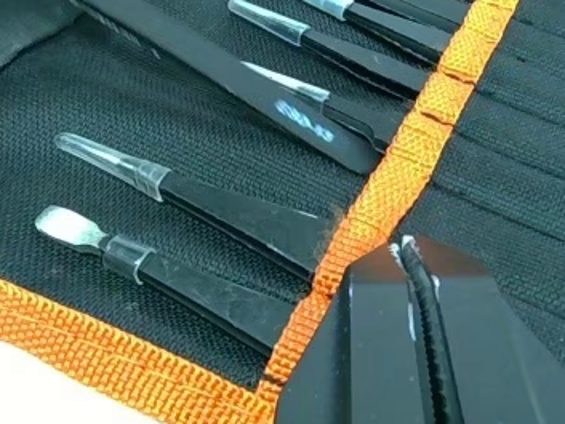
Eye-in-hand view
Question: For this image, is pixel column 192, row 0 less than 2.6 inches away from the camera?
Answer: No.

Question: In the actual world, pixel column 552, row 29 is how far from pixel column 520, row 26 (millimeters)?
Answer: Best guess: 8 millimeters.

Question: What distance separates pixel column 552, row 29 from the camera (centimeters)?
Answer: About 14.9 centimeters from the camera.

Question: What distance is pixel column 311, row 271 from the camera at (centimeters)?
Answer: Roughly 11.0 centimeters from the viewpoint.

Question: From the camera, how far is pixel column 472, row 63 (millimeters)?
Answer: Approximately 137 millimeters.

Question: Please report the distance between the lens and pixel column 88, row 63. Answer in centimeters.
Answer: 14.3 centimeters or so.

